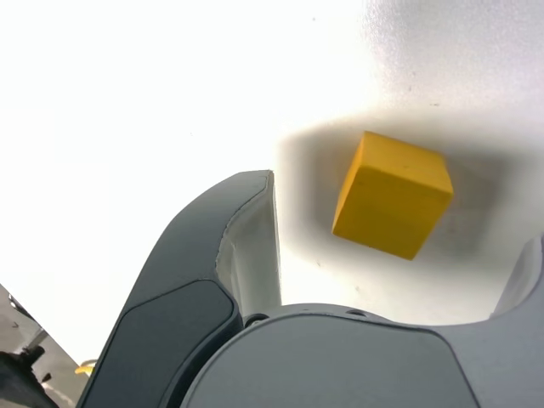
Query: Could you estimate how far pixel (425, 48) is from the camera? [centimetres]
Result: 14.2 cm
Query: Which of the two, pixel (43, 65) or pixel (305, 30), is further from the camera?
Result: pixel (43, 65)
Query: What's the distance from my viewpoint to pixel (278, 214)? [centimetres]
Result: 21.4 cm
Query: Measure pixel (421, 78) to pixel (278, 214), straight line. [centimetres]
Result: 11.0 cm
